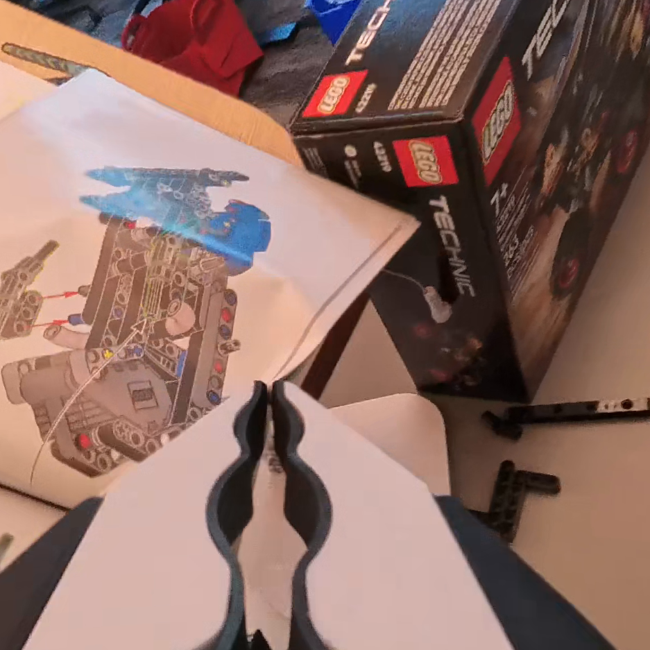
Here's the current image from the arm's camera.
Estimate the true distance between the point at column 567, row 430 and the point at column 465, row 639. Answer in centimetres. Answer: 27.6 cm.
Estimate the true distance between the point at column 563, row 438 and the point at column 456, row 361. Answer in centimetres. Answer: 7.2 cm.
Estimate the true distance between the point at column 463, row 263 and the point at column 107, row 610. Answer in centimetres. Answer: 21.5 cm.
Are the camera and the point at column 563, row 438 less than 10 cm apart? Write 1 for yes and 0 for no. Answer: 0
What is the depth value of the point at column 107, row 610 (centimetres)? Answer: 6.5 cm.
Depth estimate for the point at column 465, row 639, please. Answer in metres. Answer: 0.065 m.
